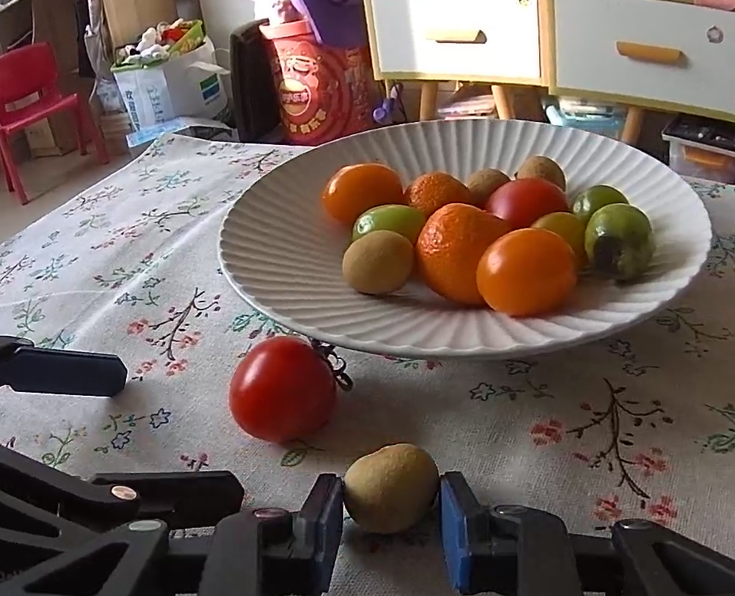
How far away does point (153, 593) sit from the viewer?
7.2 cm

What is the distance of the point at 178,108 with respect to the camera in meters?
1.50

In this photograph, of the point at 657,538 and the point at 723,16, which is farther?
the point at 723,16

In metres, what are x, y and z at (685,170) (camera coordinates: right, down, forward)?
(0.617, -0.264, 0.980)

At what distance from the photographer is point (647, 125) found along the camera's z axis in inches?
39.55

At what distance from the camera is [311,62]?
4.211 ft

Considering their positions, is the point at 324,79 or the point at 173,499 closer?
the point at 173,499

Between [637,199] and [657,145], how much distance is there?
0.95 m

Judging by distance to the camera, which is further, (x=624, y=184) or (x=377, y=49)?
(x=377, y=49)

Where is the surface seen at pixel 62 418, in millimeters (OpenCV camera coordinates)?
(-133, 49, 219)

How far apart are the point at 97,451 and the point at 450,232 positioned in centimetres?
16.0

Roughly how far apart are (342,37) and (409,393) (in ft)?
3.98

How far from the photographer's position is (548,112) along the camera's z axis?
1.09m

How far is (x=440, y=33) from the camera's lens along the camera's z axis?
1.07m

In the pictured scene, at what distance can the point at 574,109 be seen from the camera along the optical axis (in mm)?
1059

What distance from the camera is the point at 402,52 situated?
113.2cm

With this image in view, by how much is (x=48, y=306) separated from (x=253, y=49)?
118.7 cm

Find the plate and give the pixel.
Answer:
[598,308]
